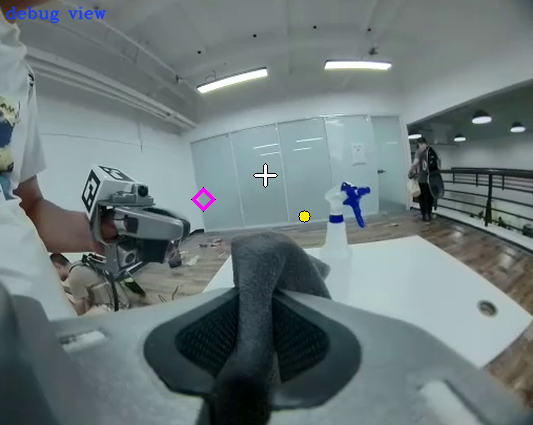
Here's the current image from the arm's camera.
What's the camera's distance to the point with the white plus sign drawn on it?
3.56 m.

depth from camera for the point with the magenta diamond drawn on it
3.81 m.

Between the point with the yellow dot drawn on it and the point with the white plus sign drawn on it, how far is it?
1.32 m.

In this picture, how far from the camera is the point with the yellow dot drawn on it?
3.69 m.

